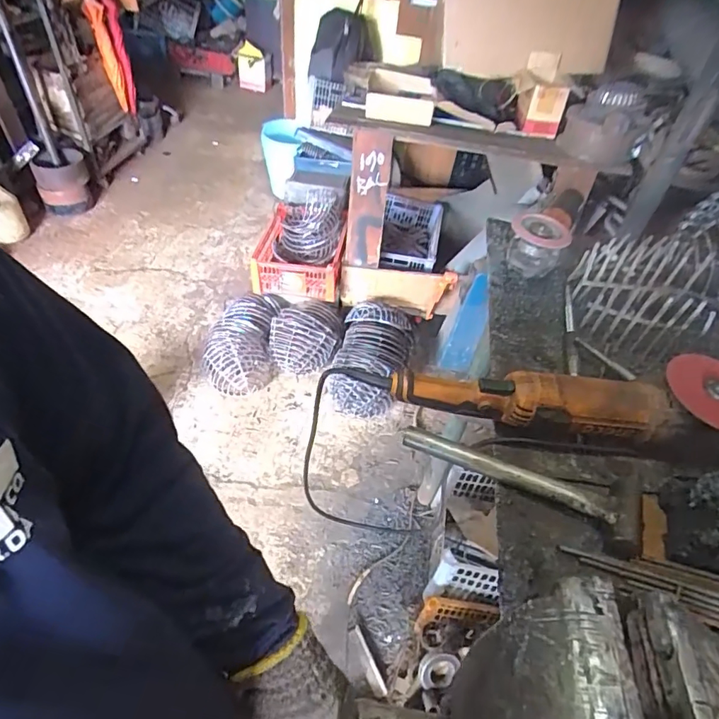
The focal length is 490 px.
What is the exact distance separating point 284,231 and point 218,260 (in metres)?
0.454

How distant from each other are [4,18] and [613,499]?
2595 millimetres

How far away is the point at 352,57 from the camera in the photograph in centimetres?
206.1

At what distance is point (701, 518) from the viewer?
1.478 ft

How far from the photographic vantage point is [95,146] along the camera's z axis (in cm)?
236.3

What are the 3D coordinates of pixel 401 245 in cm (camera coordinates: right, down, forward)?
(18.8, -50.7, 217.8)

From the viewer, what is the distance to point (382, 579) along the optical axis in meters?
1.297

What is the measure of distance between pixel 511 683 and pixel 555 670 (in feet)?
0.073

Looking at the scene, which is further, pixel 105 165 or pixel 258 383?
pixel 105 165

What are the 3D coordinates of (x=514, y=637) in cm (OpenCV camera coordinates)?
(7.5, 13.4, 23.6)

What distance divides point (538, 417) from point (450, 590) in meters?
0.810

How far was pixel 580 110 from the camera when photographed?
1.471 metres

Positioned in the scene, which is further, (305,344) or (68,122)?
(68,122)

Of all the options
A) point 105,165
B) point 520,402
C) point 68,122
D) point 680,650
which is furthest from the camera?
point 105,165

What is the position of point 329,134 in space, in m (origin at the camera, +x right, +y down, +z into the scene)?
(-0.122, -0.916, 1.984)

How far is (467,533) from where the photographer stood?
122.4 centimetres

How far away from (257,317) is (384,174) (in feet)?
2.203

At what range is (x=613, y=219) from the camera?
1747mm

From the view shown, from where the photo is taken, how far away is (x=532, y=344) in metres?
0.669

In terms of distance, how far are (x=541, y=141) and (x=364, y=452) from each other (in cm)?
111.8

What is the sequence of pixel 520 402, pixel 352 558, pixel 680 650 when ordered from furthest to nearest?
pixel 352 558, pixel 520 402, pixel 680 650

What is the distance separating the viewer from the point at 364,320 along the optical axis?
175.9 centimetres
